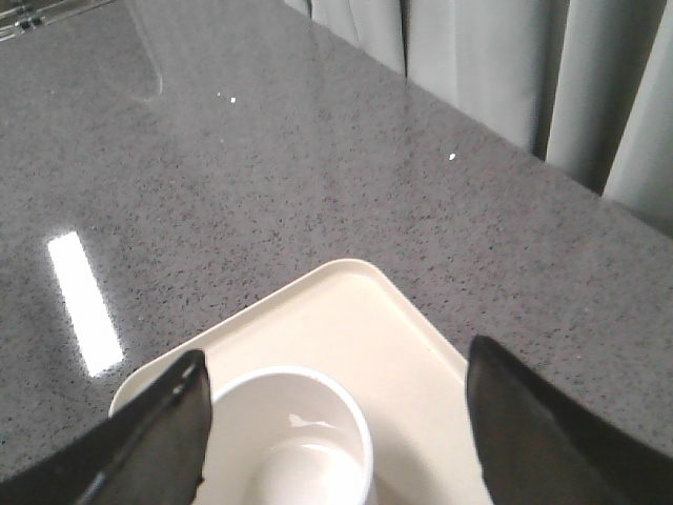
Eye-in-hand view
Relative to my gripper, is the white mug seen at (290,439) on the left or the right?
left
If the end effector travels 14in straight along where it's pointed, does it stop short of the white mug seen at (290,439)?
no
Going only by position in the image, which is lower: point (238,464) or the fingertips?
point (238,464)
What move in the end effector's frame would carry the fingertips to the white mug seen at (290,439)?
left: 1.2in / down: 6.2in / forward: 6.4in
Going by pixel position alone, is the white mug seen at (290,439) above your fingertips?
no
